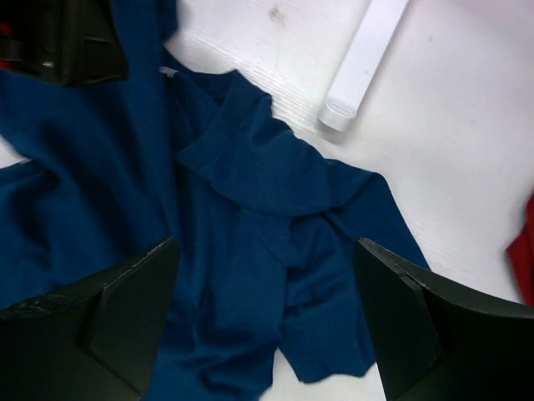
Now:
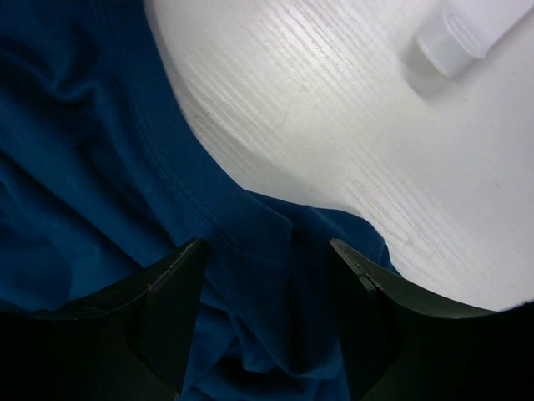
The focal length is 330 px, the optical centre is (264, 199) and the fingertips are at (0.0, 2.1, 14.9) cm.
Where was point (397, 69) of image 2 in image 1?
[316, 135]
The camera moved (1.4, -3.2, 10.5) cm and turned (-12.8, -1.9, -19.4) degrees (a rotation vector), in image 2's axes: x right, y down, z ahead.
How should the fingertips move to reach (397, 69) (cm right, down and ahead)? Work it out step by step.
Same point in image 1: (316, 135)
Lens distortion: small
With the camera's turn undone = (316, 135) rotated by (12.8, 1.9, 19.4) degrees = (364, 80)
Disparity in x = 364 - 397 = -33 px
Pixels from centre = 364 - 264 = 100 px
Depth = (focal length * move right - pixels from centre * move ahead) / disparity = (330 * 1.4 - 100 * 10.5) / (-33) = (462 - 1050) / (-33) = -588 / (-33) = 17.8 cm
Right of the camera ≈ 7.3 cm
Down from the camera ≈ -7.1 cm
Offset = (right, down, depth) - fingertips = (7.3, -7.1, 17.8) - (0.0, 2.1, 14.9) = (7.3, -9.2, 2.9) cm
Between the fingers? no
